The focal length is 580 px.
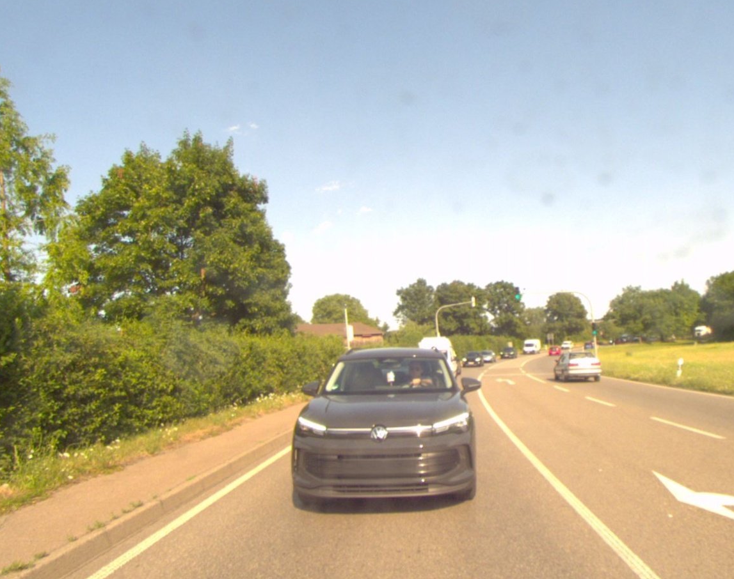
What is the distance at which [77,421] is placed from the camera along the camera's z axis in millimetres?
8835

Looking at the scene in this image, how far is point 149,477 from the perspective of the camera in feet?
25.8

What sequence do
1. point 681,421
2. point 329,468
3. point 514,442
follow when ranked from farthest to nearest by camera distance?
point 681,421, point 514,442, point 329,468

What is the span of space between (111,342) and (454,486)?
7.75 m

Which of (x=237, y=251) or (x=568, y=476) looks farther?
(x=237, y=251)

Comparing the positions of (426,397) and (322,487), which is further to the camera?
(426,397)

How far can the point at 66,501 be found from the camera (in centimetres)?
668

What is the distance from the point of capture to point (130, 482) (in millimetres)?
7460

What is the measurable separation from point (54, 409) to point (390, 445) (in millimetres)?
5728

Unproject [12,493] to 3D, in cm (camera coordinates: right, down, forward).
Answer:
(-410, 242, 697)

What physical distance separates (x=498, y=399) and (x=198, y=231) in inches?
543

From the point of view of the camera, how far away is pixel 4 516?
5.87 meters

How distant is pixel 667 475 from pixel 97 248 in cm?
2479

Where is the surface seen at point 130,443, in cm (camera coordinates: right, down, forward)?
(-411, 275, 1042)

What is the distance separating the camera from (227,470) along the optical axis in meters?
8.00

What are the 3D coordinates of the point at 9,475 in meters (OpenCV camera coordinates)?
(-4.26, 2.27, 7.21)

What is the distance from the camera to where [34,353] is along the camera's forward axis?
8.23 meters

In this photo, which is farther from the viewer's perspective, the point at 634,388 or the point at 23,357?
the point at 634,388

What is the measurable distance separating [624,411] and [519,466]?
282 inches

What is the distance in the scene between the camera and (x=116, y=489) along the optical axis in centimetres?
722

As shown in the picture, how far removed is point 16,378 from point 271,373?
1153 centimetres

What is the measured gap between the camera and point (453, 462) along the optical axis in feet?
16.9

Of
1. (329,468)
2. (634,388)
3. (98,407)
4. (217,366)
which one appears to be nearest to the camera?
(329,468)
